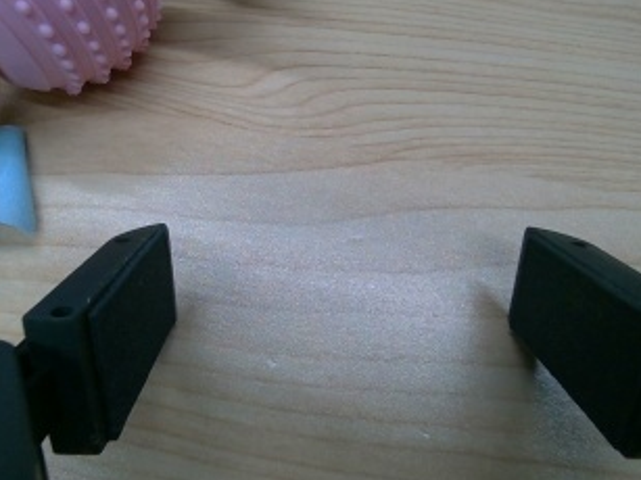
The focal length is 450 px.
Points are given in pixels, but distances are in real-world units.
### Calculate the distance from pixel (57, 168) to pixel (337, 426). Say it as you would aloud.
Ten centimetres

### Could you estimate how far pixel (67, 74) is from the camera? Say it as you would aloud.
Eleven centimetres

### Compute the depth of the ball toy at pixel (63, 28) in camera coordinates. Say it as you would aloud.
Ten centimetres

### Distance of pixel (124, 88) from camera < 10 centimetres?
No

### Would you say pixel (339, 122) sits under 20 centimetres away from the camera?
Yes

